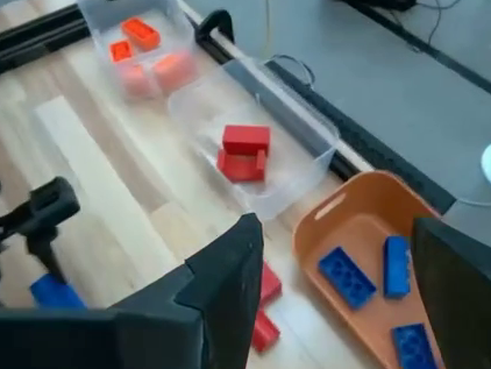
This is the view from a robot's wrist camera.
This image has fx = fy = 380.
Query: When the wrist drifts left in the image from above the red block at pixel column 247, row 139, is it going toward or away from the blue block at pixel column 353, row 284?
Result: Away from.
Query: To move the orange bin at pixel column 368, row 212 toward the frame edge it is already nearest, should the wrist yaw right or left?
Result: Left.
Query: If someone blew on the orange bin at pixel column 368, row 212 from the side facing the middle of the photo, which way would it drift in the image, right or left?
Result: Right.
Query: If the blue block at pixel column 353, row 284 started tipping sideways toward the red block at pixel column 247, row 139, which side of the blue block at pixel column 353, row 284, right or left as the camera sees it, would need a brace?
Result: Left.
